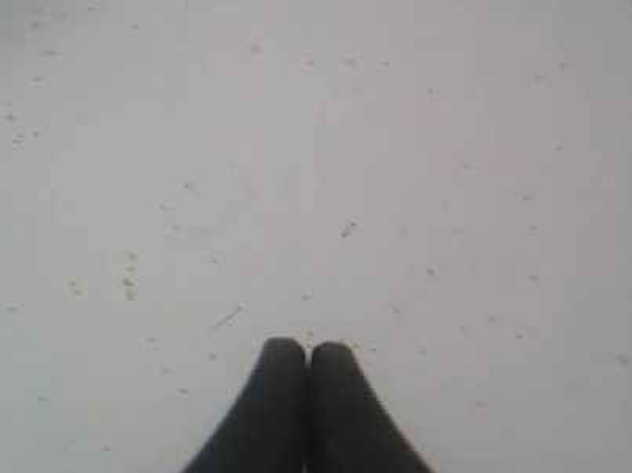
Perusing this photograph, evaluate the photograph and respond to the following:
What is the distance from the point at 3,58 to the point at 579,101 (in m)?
0.247

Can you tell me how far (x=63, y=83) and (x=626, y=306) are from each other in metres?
0.255

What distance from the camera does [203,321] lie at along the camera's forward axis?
32.1cm

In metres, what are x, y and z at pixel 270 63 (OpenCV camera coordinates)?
(-0.020, -0.075, 0.333)

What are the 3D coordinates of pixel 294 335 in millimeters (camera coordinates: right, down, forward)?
(-9, 41, 321)

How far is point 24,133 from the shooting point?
329 mm

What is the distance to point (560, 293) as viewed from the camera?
1.059 ft

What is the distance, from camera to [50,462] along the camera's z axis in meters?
0.314

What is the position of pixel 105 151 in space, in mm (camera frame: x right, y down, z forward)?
(-89, -36, 328)

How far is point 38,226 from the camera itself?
32.4cm

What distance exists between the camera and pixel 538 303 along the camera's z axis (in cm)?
32.2

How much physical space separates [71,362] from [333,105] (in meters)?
0.153

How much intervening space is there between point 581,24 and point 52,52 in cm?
22.9

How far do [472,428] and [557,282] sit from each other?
7.0 centimetres

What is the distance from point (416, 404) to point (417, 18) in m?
0.165

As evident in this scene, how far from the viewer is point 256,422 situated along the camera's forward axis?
0.094 meters

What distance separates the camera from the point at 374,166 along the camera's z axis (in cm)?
32.8

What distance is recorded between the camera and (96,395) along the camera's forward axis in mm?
317
